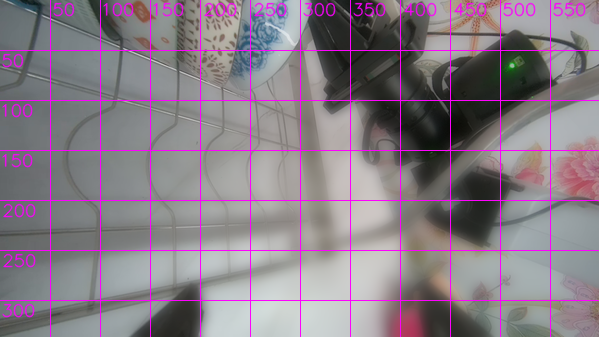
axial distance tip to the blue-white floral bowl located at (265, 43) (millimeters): 133
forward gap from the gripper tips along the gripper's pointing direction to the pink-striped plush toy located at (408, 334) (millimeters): 135
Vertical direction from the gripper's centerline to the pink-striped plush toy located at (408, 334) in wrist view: down
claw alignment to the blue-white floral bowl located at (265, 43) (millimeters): 33 to the left, then 93 up
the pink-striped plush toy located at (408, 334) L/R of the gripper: right
